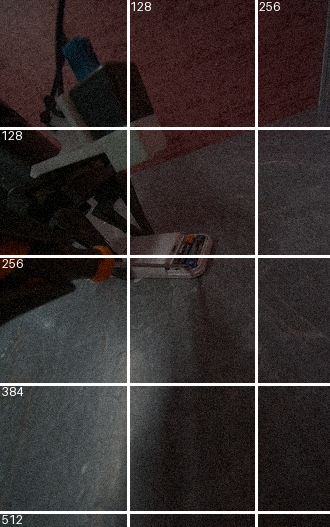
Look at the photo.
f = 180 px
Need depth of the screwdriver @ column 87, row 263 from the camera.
9 cm

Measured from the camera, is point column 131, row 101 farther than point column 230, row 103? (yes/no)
no

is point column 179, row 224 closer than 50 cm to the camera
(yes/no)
yes

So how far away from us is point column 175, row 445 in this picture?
8 cm

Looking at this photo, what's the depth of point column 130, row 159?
11 cm

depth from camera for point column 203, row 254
17 cm

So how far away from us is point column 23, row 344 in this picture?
17 cm

